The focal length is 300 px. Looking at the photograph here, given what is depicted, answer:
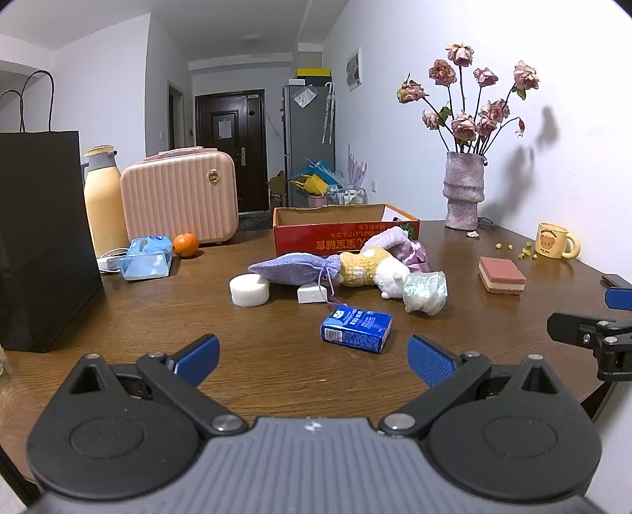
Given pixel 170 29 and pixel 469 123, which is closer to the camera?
pixel 469 123

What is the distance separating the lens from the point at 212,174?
2.165ft

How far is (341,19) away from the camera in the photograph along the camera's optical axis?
226.4 centimetres

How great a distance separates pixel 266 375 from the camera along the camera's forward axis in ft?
0.96

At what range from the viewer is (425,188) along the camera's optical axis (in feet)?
4.71

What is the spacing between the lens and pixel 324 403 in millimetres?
256

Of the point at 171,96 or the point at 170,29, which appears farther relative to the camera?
the point at 171,96

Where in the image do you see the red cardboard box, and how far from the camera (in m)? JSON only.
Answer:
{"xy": [346, 233], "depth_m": 0.622}

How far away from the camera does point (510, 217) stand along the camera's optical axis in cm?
84.7

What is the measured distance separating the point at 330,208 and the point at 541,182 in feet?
2.21

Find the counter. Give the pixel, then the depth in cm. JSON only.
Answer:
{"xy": [277, 356], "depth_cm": 32.4}

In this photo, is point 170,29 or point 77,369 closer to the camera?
point 77,369

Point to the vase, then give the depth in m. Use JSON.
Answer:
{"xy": [464, 190], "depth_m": 0.777}

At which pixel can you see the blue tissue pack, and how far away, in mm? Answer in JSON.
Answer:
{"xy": [356, 328], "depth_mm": 325}

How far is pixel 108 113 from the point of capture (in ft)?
6.92

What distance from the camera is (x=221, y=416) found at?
0.06 meters

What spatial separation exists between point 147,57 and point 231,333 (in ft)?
10.26

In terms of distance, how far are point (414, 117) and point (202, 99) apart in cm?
411.2

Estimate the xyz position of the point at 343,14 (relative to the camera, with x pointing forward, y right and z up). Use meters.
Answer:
(2.191, 0.288, 2.529)

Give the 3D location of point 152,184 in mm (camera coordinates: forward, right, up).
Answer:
(631, -399, 195)

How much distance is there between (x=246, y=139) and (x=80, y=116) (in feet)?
9.43
